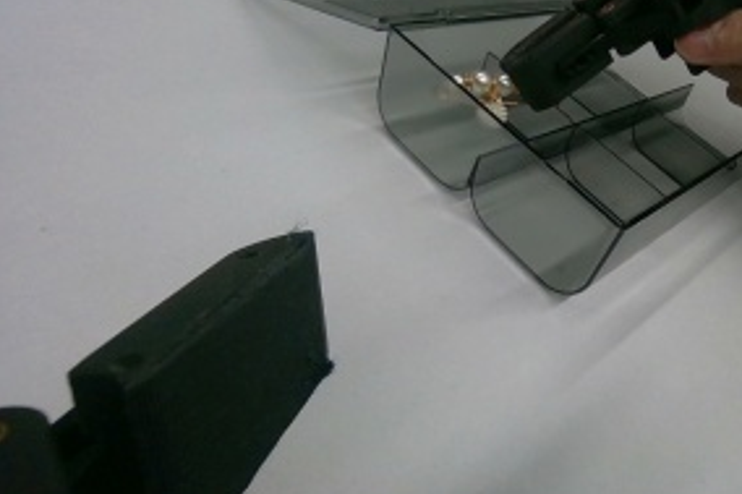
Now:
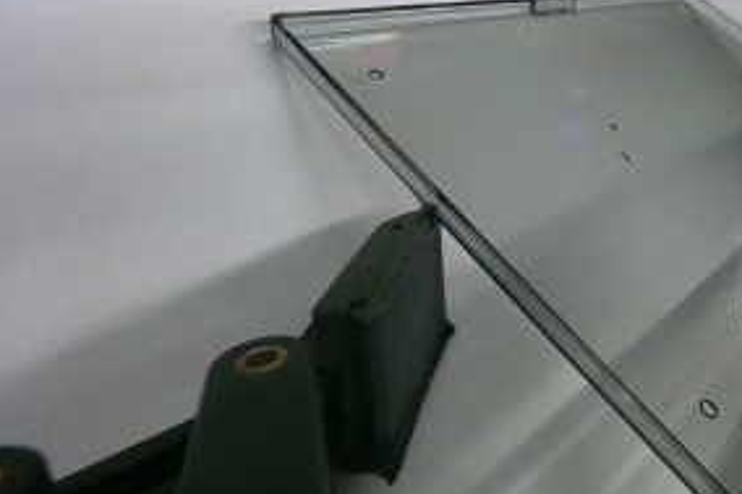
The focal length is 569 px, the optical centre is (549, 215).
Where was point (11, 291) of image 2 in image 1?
[147, 27]
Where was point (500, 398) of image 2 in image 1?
[334, 74]
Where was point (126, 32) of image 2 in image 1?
out of view
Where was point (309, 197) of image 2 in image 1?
[248, 19]
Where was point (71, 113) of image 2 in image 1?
out of view
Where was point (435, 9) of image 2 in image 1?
out of view
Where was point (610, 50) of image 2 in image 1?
out of view
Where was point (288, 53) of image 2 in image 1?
out of view
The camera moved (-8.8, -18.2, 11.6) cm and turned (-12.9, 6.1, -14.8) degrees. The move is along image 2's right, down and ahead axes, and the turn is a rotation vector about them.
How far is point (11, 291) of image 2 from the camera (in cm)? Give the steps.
In image 1: (147, 27)
Lens distortion: small
With the camera's turn undone = (147, 27) rotated by (12.9, -6.1, 14.8) degrees = (79, -289)
Disparity in y = -289 - 291 = -580 px
Pixels from centre = -289 - 215 = -504 px
Depth = (focal length * move down - pixels from centre * move ahead) / disparity = (569 * (-18.2) - (-504) * 11.6) / (-580) = (-10355.8 - (-5846.4)) / (-580) = -4509.4 / (-580) = 7.8 cm
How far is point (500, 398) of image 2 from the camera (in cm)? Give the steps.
In image 1: (334, 74)
Lens distortion: small
With the camera's turn undone = (334, 74) rotated by (12.9, -6.1, 14.8) degrees = (304, -151)
Disparity in y = -151 - 398 = -549 px
Pixels from centre = -151 - 215 = -366 px
Depth = (focal length * move down - pixels from centre * move ahead) / disparity = (569 * (-18.2) - (-366) * 11.6) / (-549) = (-10355.8 - (-4245.6)) / (-549) = -6110.2 / (-549) = 11.1 cm
